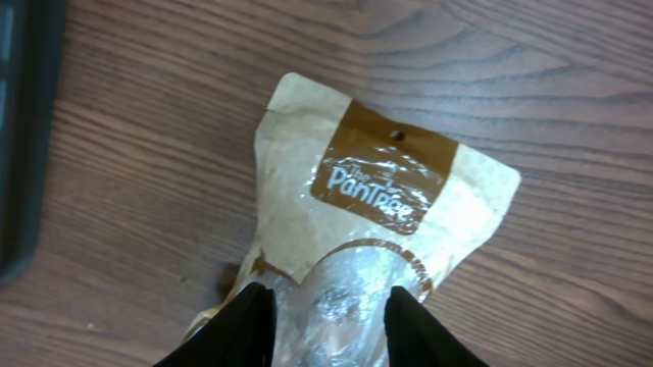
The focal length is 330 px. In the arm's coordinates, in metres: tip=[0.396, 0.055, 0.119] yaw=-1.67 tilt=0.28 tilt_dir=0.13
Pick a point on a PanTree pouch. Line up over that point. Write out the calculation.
PanTree pouch: at (384, 199)
Where the gripper would land: (338, 212)
Error right in the picture ≈ 0.026 m
Error up in the picture ≈ 0.008 m
Picture right, in the arm's axes = (cos(yaw), sin(yaw)) = (cos(-1.67), sin(-1.67)) = (-0.099, -0.995)
Picture up, in the arm's axes = (-sin(yaw), cos(yaw)) = (0.995, -0.099)
Move = error right × picture right + error up × picture up = 0.026 × (-0.099, -0.995) + 0.008 × (0.995, -0.099) = (0.005, -0.027) m
Goal = tip + move = (0.396, 0.055) + (0.005, -0.027) = (0.401, 0.028) m
Length of the move = √(0.005² + (-0.027)²) = 0.027 m
Lined up before the move (within 0.02 m)? 0.027 ≥ 0.02, so no
